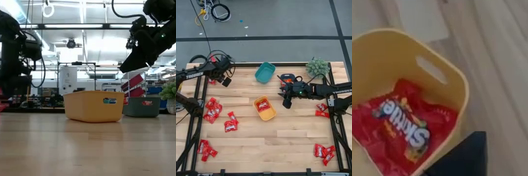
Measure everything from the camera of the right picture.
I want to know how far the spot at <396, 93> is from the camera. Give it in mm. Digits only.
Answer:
276
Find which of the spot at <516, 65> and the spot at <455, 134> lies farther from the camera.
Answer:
spot at <516, 65>
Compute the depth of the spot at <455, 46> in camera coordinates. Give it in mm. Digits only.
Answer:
323
